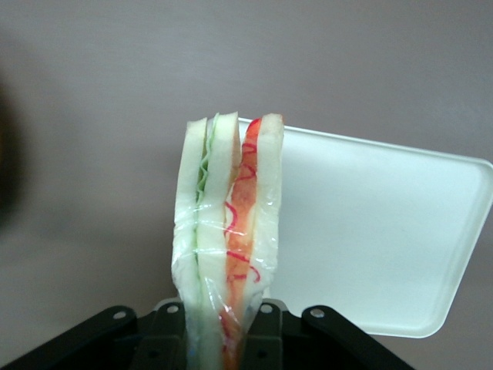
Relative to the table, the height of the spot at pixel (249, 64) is zero inches.
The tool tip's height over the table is eight inches.
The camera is fourteen inches above the table.
